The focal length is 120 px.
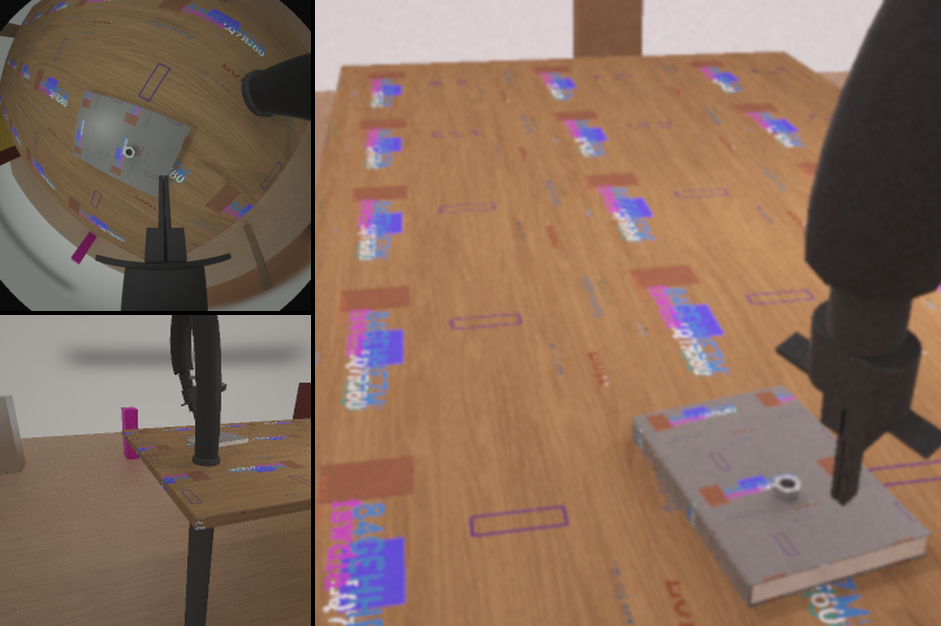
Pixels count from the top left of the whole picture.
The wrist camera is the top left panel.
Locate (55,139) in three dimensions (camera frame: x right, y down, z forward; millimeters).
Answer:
(-285, -47, 271)

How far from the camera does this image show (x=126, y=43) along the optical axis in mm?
168

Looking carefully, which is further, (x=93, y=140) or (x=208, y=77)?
(x=93, y=140)

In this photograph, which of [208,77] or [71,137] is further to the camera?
[71,137]

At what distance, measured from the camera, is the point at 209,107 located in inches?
7.30

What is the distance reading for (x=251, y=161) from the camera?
197mm

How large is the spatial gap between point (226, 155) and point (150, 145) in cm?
14.3

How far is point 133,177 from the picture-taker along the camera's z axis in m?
0.23

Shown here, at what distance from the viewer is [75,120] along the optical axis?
9.44 inches

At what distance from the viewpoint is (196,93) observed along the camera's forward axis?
0.18 meters

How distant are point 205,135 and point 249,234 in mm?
1775

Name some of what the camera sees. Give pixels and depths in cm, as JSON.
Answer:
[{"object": "nut", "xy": [128, 153], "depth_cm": 21.3}, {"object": "book", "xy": [122, 130], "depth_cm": 20.6}]

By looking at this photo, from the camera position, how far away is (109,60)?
18.5cm

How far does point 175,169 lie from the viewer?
232mm

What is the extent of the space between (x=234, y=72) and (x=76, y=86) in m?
0.33

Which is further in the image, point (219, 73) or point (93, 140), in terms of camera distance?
point (93, 140)

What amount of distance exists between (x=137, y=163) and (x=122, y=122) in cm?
7.9

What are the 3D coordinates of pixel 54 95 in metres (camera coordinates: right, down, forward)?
(-0.279, -0.166, 0.230)
